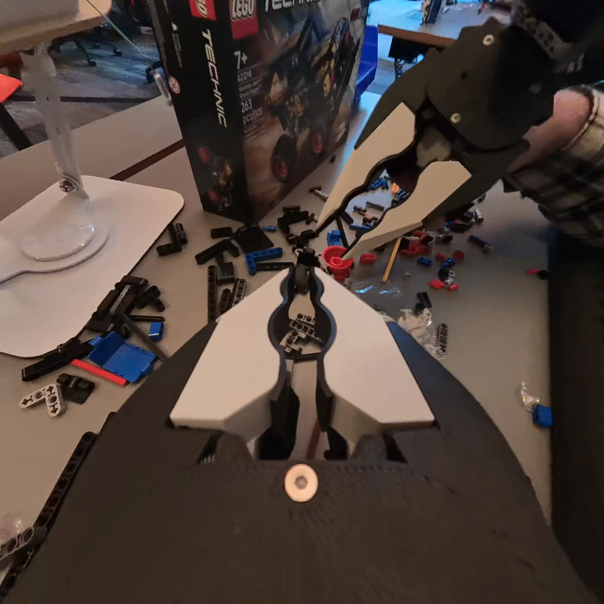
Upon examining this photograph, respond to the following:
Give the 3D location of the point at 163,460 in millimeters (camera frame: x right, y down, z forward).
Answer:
(-29, 33, 57)

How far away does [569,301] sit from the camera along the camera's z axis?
0.240 metres

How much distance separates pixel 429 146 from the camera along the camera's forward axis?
0.190 metres

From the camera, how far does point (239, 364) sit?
0.258 ft

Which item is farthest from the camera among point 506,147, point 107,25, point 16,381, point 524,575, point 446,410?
point 107,25

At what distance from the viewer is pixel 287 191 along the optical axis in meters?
0.338

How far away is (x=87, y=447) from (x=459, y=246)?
371 mm

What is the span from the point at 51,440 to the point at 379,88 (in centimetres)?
314.6

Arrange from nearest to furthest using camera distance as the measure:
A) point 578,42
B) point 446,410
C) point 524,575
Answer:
point 524,575, point 446,410, point 578,42

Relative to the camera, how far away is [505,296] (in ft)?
0.852

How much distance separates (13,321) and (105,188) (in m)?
0.189

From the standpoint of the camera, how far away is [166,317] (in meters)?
0.232

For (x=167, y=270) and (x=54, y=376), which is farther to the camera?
(x=167, y=270)

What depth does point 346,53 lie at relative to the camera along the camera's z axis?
0.314m

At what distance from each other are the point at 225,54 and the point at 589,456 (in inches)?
14.02

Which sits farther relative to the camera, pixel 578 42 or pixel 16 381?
pixel 16 381

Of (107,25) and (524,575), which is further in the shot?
(107,25)

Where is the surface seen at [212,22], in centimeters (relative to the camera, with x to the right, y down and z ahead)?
(-5.9, -18.4, 17.3)

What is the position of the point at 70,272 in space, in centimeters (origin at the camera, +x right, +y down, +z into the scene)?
(-21.7, -2.8, 25.1)

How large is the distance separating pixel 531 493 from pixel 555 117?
0.261m

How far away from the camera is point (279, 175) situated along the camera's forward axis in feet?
1.000

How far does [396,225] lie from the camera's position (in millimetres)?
191

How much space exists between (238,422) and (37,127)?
2921 millimetres
